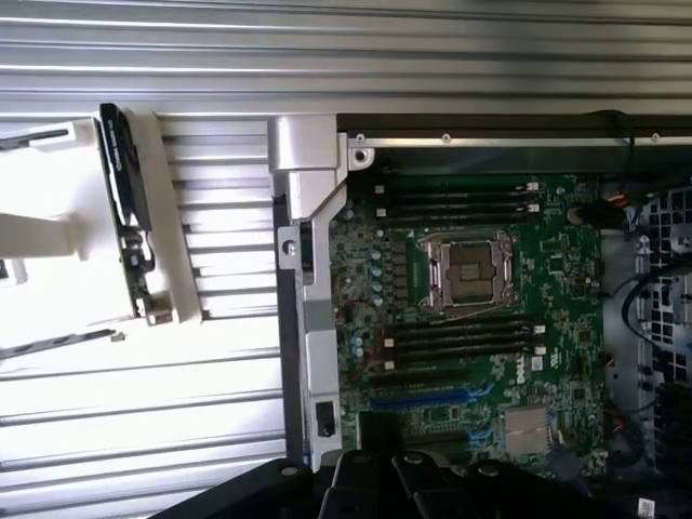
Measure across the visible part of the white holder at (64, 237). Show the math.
Actual span ≈ 3.1 cm
Opposite edges: (42, 218), (42, 257)
Span in pixels = 257 - 218 = 39 px
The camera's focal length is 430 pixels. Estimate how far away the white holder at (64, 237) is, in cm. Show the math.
Distance from the camera = focal length · actual span / span in pixels = 430 · 3.1 / 39 = 34.2 cm
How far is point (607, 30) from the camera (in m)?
0.442
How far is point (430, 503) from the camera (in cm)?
8.5
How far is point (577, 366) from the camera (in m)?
0.422
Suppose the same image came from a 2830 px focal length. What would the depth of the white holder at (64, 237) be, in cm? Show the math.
Distance from the camera = focal length · actual span / span in pixels = 2830 · 3.1 / 39 = 224.9 cm
